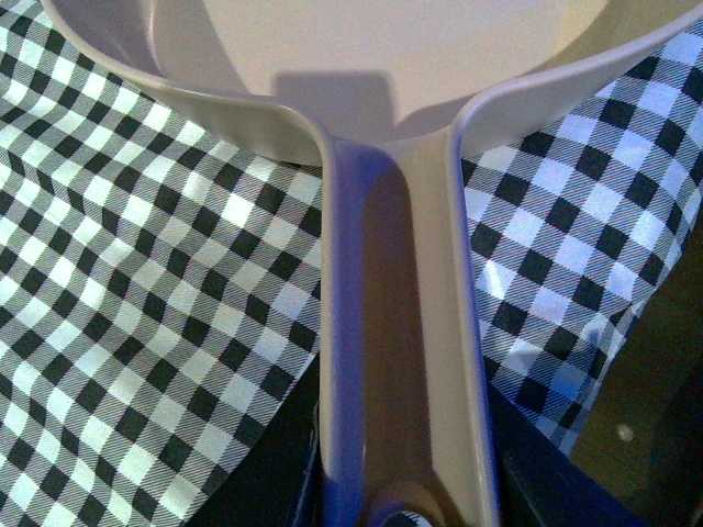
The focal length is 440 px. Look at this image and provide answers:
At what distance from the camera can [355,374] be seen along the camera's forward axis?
86 millimetres

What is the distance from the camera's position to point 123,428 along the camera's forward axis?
0.523ft

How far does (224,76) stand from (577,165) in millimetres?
137

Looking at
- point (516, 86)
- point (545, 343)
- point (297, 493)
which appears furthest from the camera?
point (545, 343)

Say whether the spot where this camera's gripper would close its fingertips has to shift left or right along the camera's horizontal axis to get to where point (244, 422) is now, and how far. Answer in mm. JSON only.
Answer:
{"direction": "left", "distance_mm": 47}

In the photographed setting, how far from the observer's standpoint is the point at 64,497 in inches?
6.49

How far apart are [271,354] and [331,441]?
8.9 cm

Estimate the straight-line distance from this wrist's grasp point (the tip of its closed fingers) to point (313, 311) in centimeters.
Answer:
5.9

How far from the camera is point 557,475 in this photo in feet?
0.217

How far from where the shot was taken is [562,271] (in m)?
0.150

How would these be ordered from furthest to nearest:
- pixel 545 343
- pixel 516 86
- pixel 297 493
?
pixel 545 343 → pixel 516 86 → pixel 297 493

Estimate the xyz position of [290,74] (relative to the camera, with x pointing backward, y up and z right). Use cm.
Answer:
(-17.4, 7.8, -2.4)

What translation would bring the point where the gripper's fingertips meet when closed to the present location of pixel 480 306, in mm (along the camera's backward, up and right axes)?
(-47, 9, 35)

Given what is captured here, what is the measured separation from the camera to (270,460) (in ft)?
0.222

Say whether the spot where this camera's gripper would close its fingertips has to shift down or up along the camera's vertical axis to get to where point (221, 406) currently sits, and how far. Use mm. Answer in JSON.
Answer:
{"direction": "down", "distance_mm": 28}

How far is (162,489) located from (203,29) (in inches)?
7.09

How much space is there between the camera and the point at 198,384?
0.523 feet

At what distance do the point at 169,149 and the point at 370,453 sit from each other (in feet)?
0.506

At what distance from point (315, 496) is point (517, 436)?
3.5 centimetres

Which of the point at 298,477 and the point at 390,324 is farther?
the point at 390,324

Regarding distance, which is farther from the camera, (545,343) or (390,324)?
(545,343)

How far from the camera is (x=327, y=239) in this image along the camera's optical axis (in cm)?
8.8

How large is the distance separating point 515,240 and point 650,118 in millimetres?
64

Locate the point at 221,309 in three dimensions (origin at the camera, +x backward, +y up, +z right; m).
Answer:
(-0.164, -0.015, -0.049)

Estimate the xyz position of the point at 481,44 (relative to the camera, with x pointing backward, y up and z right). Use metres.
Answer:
(-0.171, 0.089, 0.051)

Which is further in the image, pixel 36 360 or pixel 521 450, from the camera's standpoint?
pixel 36 360

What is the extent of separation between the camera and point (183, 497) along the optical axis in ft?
0.496
